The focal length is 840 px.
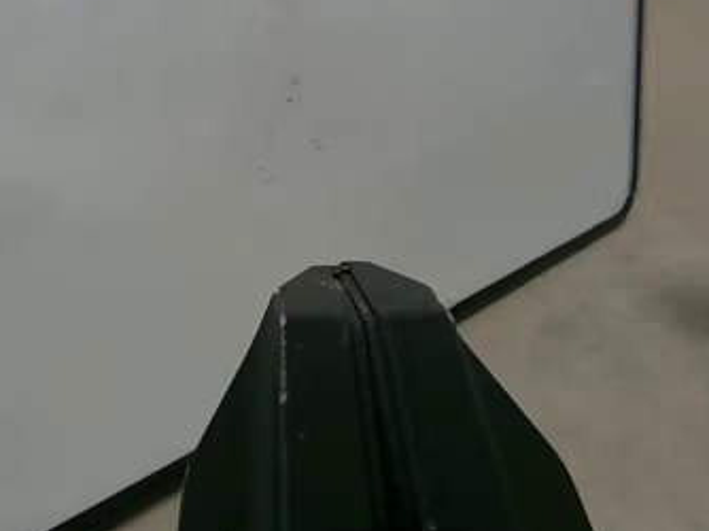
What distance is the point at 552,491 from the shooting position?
0.07 metres

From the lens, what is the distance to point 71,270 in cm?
13.0

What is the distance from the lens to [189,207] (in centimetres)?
14.4

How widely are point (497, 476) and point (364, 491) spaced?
10mm

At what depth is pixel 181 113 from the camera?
0.14 meters

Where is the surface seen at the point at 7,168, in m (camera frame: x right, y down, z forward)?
(-0.051, -0.014, 0.118)

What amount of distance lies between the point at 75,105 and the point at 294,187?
0.166 feet

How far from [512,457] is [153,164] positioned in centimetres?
8.8

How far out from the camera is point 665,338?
0.730 ft

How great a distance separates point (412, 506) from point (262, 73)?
10.4 centimetres

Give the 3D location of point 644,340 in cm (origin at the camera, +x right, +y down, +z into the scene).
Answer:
(7.2, 1.9, 22.2)

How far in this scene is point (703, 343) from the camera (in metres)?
0.22

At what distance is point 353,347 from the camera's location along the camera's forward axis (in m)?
0.07

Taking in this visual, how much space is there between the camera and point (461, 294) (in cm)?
22.1

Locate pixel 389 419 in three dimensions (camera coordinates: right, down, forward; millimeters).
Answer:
(3, 12, 67)

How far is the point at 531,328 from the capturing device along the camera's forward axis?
221mm

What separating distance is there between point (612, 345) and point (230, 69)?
125mm
